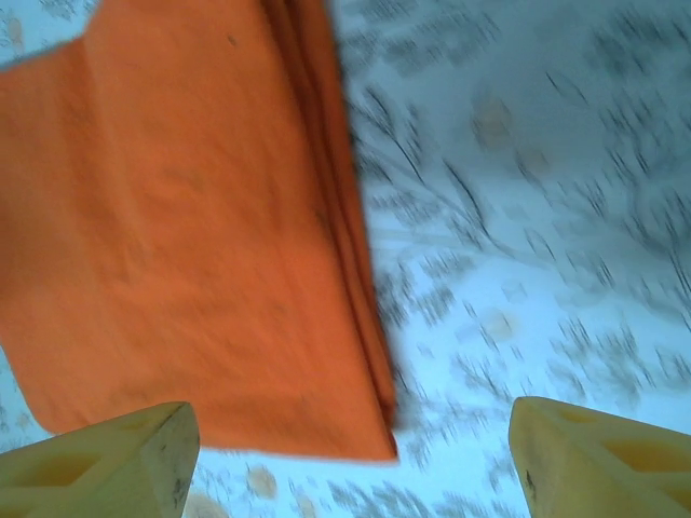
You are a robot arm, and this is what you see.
What distance is the point at x=273, y=472 from the camera at? Answer in centimeters. Round it.
Answer:
roughly 20 cm
Which of the two, the point at x=157, y=32 or the point at x=138, y=372, is further from the camera?
Answer:
the point at x=138, y=372
Which is nearer in depth, the point at x=452, y=83 or the point at x=116, y=357?
Answer:
the point at x=452, y=83
Is the point at x=457, y=25 more remote from the camera than the point at x=388, y=425? (Y/N)
Answer:
N
